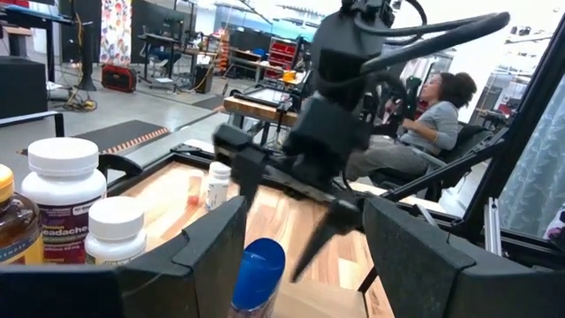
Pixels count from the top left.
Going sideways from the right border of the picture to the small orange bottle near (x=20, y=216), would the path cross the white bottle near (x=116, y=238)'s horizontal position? Yes.
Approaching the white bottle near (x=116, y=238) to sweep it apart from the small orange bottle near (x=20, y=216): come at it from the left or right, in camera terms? Left.
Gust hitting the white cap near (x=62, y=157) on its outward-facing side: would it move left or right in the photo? Right.
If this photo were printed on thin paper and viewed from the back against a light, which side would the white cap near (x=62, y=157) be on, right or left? Right.
